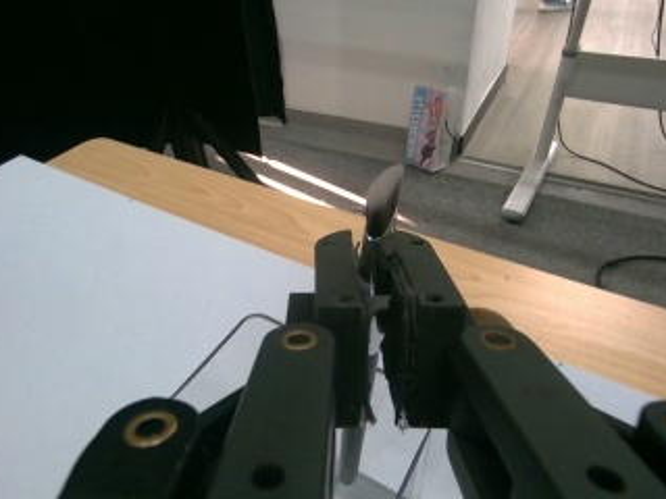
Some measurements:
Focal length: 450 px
1. The surface at (606, 25) closer than the surface at (327, 148)?
a. No
b. Yes
a
2. What's the length of the vector from the surface at (134, 231) to the surface at (502, 40)?
a. 51 centimeters
b. 126 centimeters
c. 199 centimeters
d. 80 centimeters
c
3. The surface at (238, 285) is how far from the camera?
a. 71 centimeters
b. 293 centimeters
c. 145 centimeters
d. 35 centimeters
d
